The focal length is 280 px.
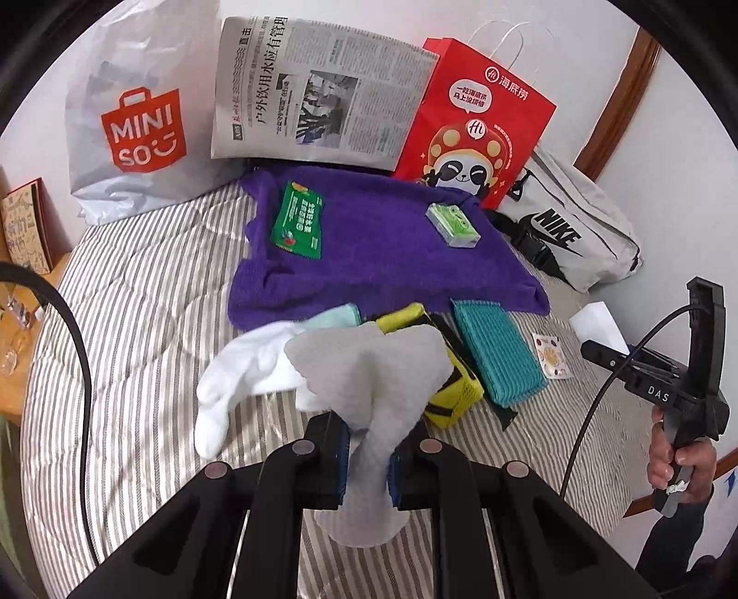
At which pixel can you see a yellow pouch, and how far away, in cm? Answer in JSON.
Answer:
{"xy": [455, 392], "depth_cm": 19.8}

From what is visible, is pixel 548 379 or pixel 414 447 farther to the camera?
pixel 548 379

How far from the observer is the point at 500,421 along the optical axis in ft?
0.750

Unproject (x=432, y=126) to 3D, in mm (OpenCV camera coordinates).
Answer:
(96, -274, 324)

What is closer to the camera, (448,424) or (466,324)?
(448,424)

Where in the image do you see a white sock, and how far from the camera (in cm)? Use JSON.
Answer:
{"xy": [245, 373], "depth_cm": 16.4}

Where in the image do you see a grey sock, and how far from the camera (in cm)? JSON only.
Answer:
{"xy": [369, 369], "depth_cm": 10.0}

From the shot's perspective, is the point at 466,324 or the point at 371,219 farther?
the point at 371,219

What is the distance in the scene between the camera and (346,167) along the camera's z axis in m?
0.352

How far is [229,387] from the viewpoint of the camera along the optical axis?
16.0 centimetres

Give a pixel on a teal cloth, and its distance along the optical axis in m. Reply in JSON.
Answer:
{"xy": [496, 350], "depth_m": 0.247}

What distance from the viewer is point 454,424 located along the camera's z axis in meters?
0.216

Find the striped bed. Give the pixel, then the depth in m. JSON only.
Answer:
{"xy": [138, 300], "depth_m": 0.193}

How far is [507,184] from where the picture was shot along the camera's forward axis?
1.385 feet

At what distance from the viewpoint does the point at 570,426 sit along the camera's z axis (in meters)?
0.248

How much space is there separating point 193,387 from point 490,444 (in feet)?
0.797

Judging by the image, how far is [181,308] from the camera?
0.205 meters

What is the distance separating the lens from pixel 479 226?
40.0 centimetres

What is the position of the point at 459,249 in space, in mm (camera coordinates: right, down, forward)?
(130, -96, 366)

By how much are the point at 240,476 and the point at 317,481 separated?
0.077 feet

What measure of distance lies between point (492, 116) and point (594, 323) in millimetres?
333

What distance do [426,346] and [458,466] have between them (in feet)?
0.159

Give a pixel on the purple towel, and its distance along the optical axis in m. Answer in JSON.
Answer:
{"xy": [378, 249], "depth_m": 0.313}
